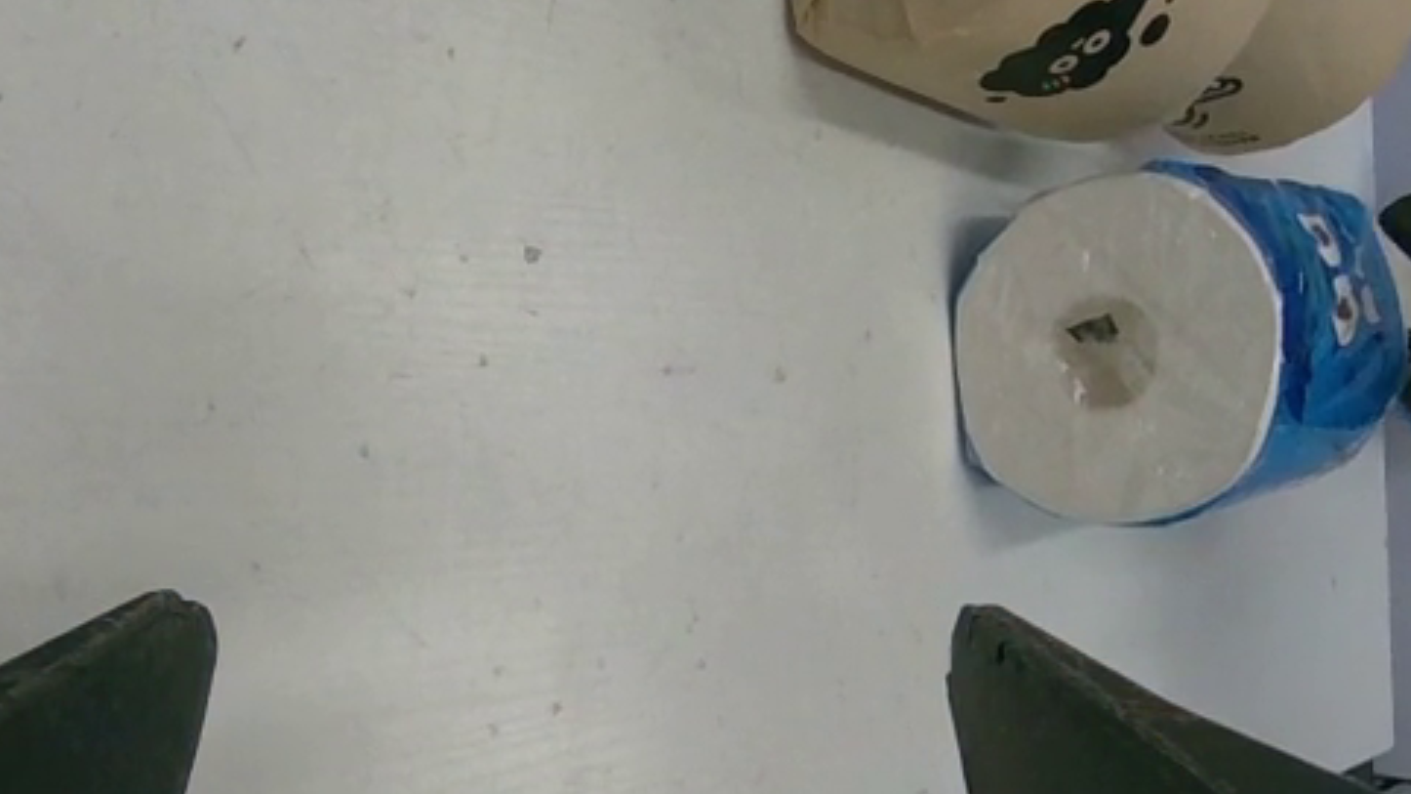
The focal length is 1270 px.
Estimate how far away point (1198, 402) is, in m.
0.37
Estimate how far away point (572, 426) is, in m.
0.33
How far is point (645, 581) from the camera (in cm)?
34.2
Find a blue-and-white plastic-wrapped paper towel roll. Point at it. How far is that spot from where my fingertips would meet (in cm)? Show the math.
Where the fingertips would meet: at (572, 626), depth ~ 14.9 cm
Blue-and-white plastic-wrapped paper towel roll: at (1178, 335), depth ~ 37.1 cm
Ahead = object depth - fingertip depth = 37.1 - 14.9 = 22.2 cm
Right of the fingertips ~ 17.0 cm
Down from the fingertips ~ -6.0 cm
Straight-line distance = sqrt(ahead**2 + right**2 + down**2) = sqrt(22.2**2 + 17.0**2 + (-6.0)**2) = 28.6 cm
